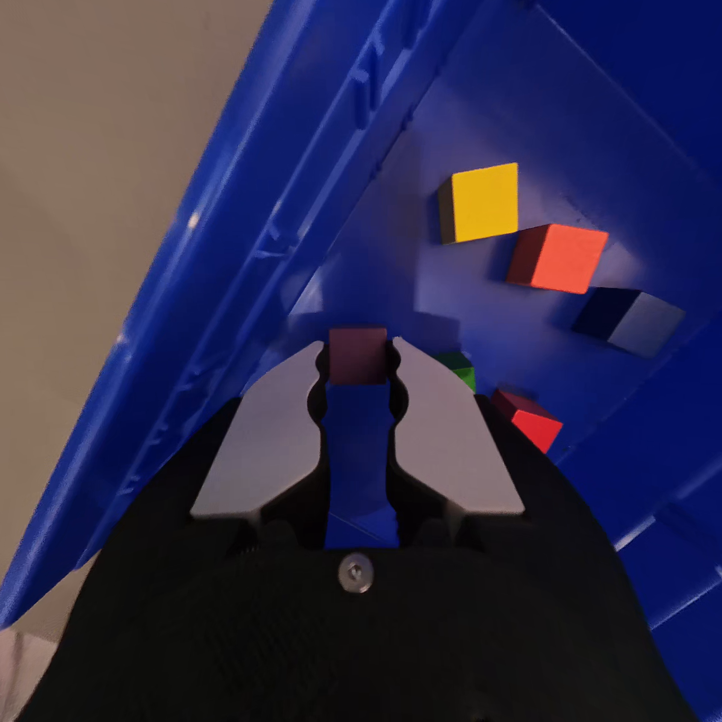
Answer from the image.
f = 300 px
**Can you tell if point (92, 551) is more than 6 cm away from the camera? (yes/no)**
yes

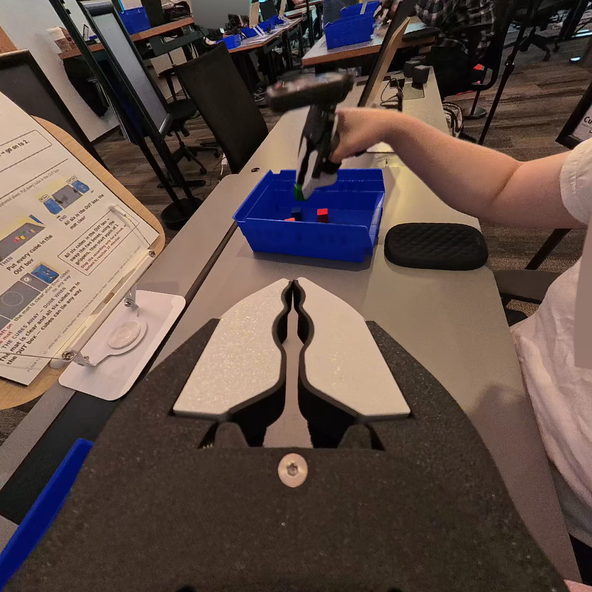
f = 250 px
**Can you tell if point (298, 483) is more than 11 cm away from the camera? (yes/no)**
no

